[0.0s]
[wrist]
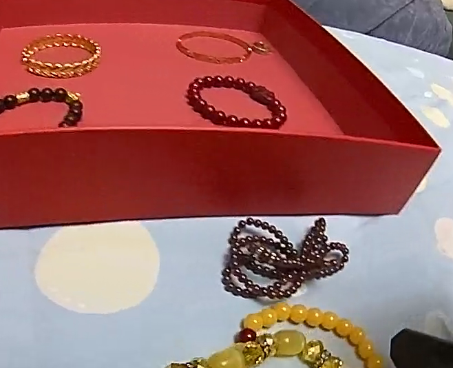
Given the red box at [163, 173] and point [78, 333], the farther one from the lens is the red box at [163, 173].
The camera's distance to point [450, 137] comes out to 34.6 cm.
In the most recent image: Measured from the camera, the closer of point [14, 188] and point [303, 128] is point [14, 188].
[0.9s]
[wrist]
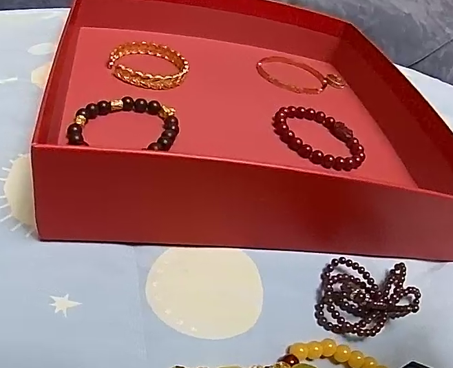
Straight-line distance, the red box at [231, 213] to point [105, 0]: 24.2 cm.
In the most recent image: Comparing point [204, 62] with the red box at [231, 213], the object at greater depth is point [204, 62].
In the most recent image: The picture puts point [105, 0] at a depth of 31.9 cm.
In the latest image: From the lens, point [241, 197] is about 16.7 cm away.
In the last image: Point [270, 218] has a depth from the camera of 17.9 cm.
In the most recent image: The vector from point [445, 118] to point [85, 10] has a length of 36.5 cm.
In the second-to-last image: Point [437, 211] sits 25.2 cm from the camera.
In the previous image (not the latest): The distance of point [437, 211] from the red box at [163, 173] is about 18.4 cm.
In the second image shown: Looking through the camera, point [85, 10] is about 32.0 cm away.
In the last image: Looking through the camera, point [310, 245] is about 19.7 cm away.
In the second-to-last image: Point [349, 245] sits 20.6 cm from the camera.
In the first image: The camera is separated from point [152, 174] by 16.6 cm.
